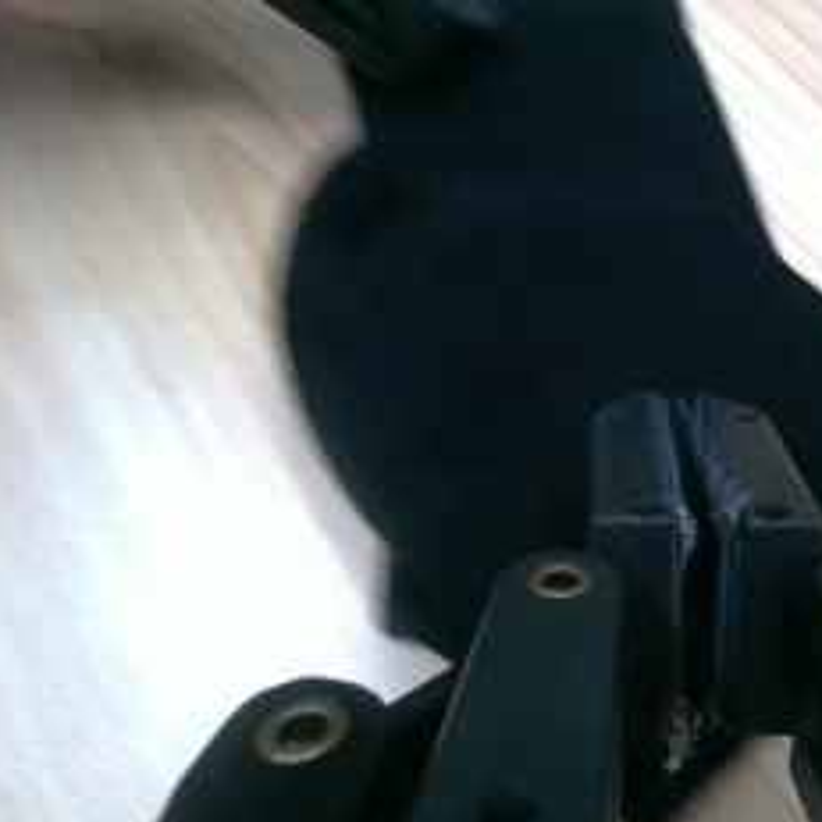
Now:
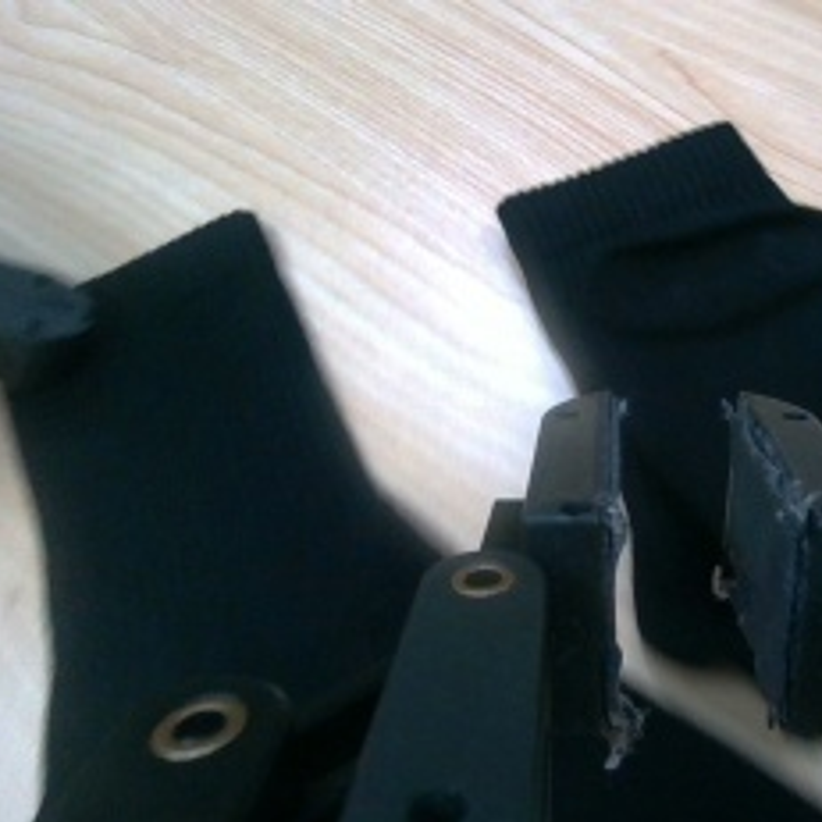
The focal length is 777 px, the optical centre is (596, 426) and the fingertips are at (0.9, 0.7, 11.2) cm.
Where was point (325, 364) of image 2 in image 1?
[735, 141]
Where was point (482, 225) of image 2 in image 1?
out of view
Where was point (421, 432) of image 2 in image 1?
out of view
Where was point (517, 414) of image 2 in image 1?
out of view
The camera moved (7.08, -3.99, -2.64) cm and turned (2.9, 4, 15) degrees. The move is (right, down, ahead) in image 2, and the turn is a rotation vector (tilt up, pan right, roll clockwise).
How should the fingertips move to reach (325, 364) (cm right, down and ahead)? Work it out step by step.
In image 1: (735, 141)
Lens distortion: small
With the camera's turn undone = (735, 141) rotated by (-2.9, -4, -15) degrees = (607, 168)
Parallax in x = 607 - 325 = 282 px
Pixels from centre = 607 - 596 = 11 px
Depth = (focal length * move right - pixels from centre * move ahead) / parallax = (777 * 7.08 - 11 * (-2.64)) / 282 = (5501.16 - (-29.04)) / 282 = 5530.2 / 282 = 19.6 cm
Right of the camera = (x - centre x) * depth / focal length = (325 - 596) * 19.6 / 777 = -6.8 cm
Down from the camera = (y - centre y) * depth / focal length = (364 - 426) * 19.6 / 777 = -1.6 cm
From the fingertips = (right, down, depth) - fingertips = (-6.8, -1.6, 19.6) - (0.9, 0.7, 11.2) = (-7.7, -2.3, 8.4) cm
Between the fingers? no
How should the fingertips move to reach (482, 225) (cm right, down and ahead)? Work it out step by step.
In image 1: out of view, so can't triangulate
Depth: about 21.3 cm
Right of the camera = (x - centre x) * depth / focal length = (482 - 596) * 21.3 / 777 = -3.1 cm
Down from the camera = (y - centre y) * depth / focal length = (225 - 426) * 21.3 / 777 = -5.5 cm
From the fingertips = (right, down, depth) - fingertips = (-3.1, -5.5, 21.3) - (0.9, 0.7, 11.2) = (-4.0, -6.2, 10.1) cm
Between the fingers? no
